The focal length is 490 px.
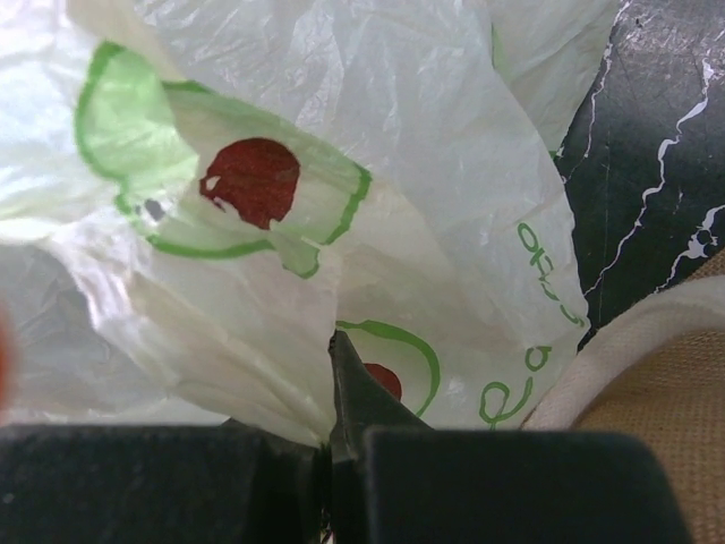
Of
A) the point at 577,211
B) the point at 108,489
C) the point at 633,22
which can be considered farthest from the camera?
the point at 577,211

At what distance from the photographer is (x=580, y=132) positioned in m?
0.265

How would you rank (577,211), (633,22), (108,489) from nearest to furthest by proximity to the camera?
(108,489) → (633,22) → (577,211)

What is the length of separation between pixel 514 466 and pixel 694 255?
0.903ft

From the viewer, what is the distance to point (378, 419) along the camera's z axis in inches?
3.20

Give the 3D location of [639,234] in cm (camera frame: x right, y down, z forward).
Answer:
(14.5, -2.0, 26.6)

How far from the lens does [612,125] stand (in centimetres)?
25.8

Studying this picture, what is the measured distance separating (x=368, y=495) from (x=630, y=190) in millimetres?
274

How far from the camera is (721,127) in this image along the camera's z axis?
0.783ft

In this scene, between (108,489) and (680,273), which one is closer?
(108,489)

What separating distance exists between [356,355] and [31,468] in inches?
3.67

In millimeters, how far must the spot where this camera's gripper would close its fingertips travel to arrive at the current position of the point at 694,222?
210

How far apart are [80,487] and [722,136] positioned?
29.1cm

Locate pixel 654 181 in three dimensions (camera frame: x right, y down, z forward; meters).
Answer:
(0.147, -0.046, 0.256)

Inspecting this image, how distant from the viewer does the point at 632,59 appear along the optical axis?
0.807ft

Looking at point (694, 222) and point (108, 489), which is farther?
point (694, 222)

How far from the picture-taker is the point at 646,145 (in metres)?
0.254

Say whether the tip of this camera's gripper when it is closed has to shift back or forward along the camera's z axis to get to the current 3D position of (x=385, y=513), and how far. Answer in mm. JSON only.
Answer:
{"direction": "back", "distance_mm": 118}

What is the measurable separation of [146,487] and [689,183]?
28.6cm

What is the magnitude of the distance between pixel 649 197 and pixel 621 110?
0.047m

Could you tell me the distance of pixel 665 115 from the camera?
0.808 feet

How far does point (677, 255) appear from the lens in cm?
26.0

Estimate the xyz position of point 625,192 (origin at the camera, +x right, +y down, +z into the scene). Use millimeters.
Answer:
(137, -42, 263)

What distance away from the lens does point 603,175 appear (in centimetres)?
26.5

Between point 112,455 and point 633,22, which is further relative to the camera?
point 633,22

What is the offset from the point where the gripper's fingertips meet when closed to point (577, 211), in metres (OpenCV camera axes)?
(0.128, -0.054, 0.127)
